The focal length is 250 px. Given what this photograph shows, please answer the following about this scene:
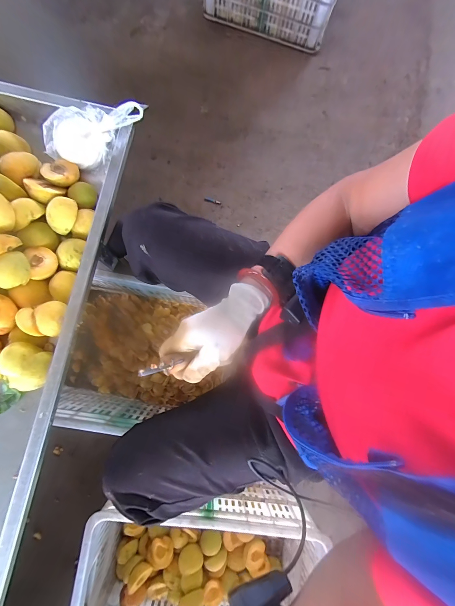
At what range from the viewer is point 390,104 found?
111.2 cm

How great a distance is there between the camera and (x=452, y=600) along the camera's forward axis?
148mm

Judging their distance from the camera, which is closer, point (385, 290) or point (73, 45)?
point (385, 290)

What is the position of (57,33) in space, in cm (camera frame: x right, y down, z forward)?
(-78.4, -124.4, 116.2)

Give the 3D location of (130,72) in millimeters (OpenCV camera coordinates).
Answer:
(-480, -1138, 1245)

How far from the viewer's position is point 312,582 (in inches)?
11.38

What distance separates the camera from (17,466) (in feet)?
1.424

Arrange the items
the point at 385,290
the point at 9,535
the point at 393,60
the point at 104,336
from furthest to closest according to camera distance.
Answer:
the point at 393,60
the point at 104,336
the point at 9,535
the point at 385,290

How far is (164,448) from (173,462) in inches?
1.12

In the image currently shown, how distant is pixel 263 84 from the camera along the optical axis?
47.01 inches

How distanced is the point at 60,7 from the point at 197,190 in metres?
1.089

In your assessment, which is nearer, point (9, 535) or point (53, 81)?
point (9, 535)

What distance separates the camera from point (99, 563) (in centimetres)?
59.5

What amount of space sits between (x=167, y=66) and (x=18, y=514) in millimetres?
1679

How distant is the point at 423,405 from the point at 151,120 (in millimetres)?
1195

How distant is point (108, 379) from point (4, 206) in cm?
57.5

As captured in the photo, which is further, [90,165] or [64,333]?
[90,165]

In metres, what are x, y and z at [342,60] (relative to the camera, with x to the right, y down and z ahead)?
(0.528, -1.115, 1.160)

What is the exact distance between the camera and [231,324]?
0.979 ft

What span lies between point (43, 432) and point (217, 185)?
92.6cm

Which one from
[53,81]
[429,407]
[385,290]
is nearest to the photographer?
[429,407]

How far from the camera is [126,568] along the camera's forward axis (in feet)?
2.298

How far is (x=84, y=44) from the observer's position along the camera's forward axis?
1.188 m
